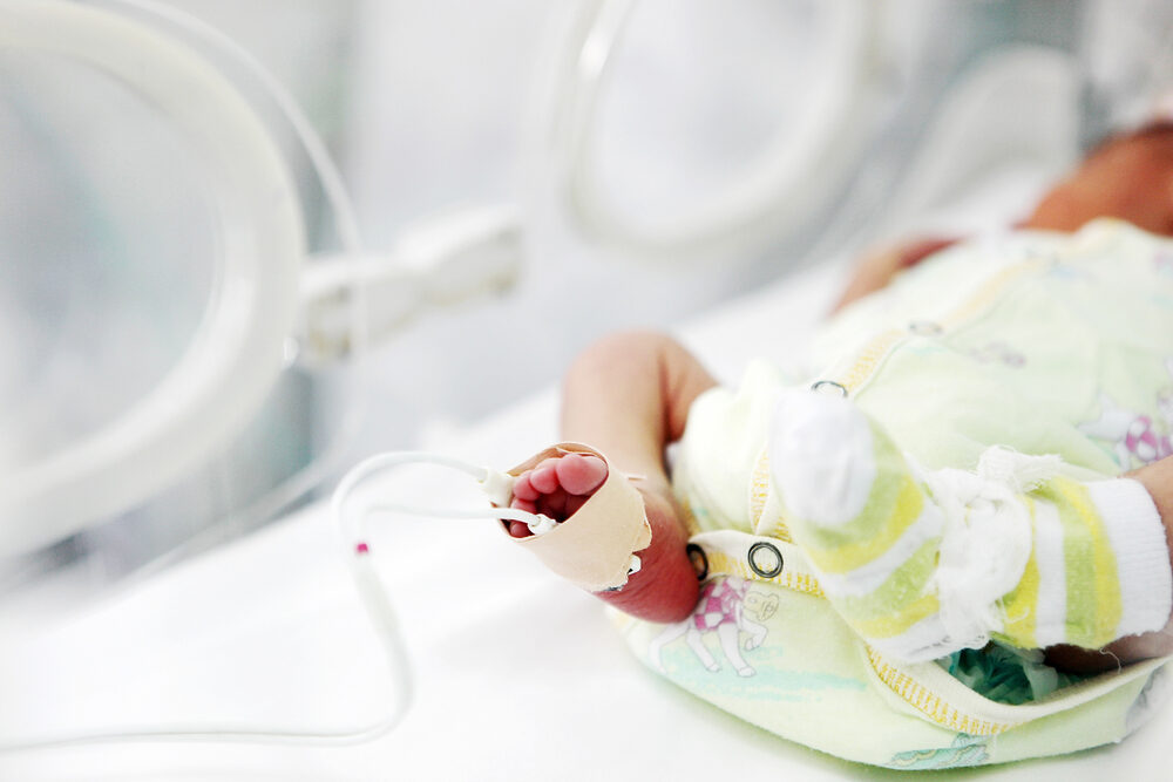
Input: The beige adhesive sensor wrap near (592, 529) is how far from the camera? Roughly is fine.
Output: roughly 36 cm
